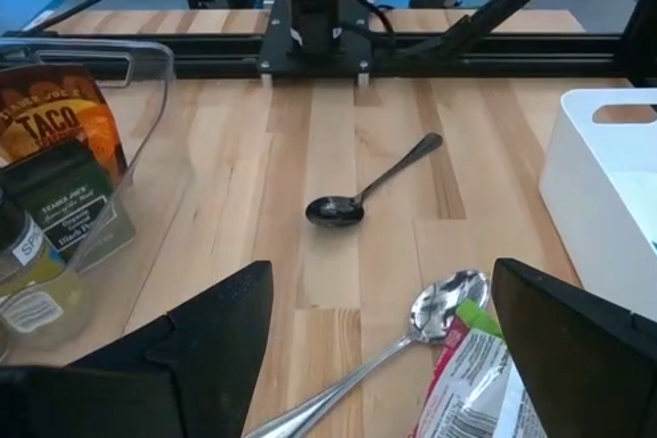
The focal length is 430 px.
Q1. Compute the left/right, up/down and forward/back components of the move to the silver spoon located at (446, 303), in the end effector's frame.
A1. It's 5.0 centimeters to the right, 9.5 centimeters down and 13.6 centimeters forward in the gripper's frame.

